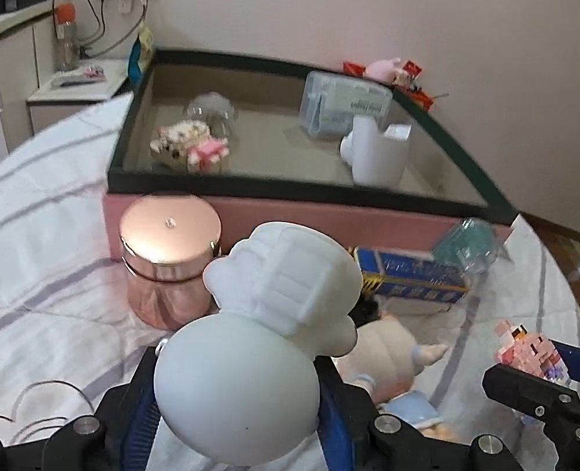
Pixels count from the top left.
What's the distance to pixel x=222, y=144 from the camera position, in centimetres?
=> 25.4 centimetres
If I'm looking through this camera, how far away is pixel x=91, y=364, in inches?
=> 5.4 inches
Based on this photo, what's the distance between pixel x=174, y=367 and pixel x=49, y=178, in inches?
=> 8.3 inches
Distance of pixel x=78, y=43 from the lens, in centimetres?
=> 104.7 centimetres
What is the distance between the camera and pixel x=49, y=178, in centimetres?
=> 21.7 centimetres
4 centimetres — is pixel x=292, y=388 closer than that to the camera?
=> no
